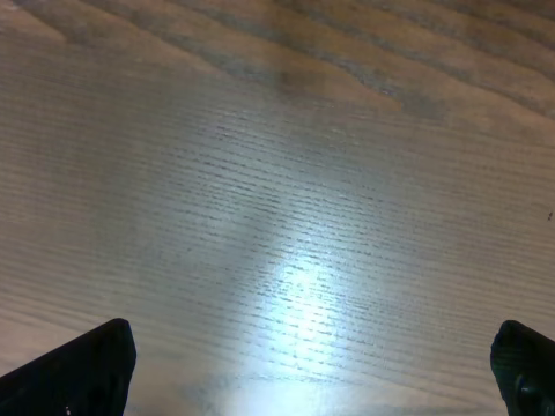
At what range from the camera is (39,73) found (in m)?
0.193

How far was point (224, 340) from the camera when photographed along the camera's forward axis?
0.247 metres

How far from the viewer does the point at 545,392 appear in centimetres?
7.1

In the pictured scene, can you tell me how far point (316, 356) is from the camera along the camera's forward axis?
244 millimetres

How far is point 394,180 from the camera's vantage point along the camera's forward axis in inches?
7.54

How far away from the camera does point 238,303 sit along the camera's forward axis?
234 mm

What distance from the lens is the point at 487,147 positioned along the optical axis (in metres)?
0.179

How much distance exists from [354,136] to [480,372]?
0.590 feet

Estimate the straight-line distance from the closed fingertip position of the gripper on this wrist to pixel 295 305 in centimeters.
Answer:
13.8

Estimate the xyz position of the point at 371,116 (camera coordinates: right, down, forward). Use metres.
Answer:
(0.046, -0.045, 0.180)

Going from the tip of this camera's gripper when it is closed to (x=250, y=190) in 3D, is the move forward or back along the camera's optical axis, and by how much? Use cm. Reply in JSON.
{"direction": "forward", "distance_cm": 10.9}

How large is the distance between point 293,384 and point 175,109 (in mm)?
192

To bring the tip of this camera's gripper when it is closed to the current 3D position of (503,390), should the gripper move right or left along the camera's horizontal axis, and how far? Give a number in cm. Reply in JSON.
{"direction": "right", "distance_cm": 4.7}

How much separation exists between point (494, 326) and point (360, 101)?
0.162 m

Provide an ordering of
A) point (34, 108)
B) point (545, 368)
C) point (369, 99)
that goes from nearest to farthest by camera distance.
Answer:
point (545, 368), point (369, 99), point (34, 108)

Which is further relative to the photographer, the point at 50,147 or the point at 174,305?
the point at 174,305

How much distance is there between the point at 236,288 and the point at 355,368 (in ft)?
0.317

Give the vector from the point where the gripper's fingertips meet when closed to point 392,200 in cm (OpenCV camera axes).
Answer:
(5.4, -3.8, 10.1)

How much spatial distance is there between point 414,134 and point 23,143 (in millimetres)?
203

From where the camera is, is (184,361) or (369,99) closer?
(369,99)

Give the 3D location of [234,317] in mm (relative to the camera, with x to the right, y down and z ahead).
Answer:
(-27, 68, 238)

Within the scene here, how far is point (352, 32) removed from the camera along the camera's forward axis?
0.548 feet

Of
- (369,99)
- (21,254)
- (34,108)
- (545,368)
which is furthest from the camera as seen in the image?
(21,254)

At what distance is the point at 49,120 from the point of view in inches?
7.94

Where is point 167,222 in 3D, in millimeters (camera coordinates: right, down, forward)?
(-61, 8, 217)

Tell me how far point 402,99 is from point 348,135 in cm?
3.1

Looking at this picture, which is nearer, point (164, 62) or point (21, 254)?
point (164, 62)
